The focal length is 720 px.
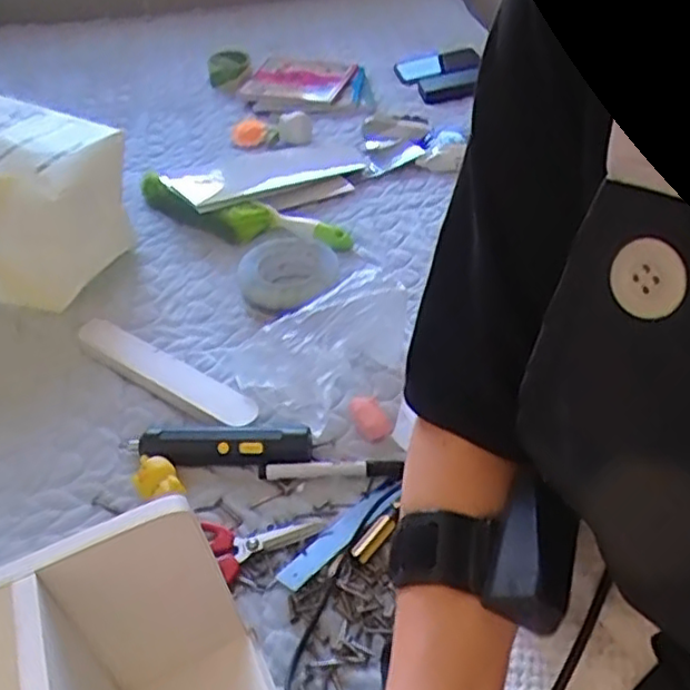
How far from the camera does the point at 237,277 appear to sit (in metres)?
0.898

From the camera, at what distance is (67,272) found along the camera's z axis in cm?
90.3

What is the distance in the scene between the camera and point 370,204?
1025 mm

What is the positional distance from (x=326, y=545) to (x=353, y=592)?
0.048 meters

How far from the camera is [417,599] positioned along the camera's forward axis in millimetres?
330

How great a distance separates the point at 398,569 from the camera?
13.54 inches

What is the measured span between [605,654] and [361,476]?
0.342 metres

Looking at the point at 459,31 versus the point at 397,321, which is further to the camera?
the point at 459,31

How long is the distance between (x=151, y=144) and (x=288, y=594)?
828 millimetres

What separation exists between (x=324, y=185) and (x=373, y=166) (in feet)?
0.333

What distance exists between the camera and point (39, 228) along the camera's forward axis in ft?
2.745

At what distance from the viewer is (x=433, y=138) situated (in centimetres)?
112.8

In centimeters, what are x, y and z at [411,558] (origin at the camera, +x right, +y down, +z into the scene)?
(3.1, 10.0, 34.0)

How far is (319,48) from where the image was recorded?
1375 mm

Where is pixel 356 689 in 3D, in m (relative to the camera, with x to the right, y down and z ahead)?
(0.008, 0.249, 0.521)

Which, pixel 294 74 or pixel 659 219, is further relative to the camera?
pixel 294 74

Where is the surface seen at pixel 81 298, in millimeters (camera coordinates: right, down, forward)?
(-304, -53, 834)

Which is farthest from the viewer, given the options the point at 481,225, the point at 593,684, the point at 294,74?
the point at 294,74

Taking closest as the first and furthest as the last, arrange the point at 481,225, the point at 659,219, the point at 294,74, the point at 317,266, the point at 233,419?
the point at 659,219, the point at 481,225, the point at 233,419, the point at 317,266, the point at 294,74

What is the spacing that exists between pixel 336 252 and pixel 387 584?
453mm

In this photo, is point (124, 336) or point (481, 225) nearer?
point (481, 225)

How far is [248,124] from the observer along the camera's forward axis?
1227mm

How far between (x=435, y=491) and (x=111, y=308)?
0.585 metres
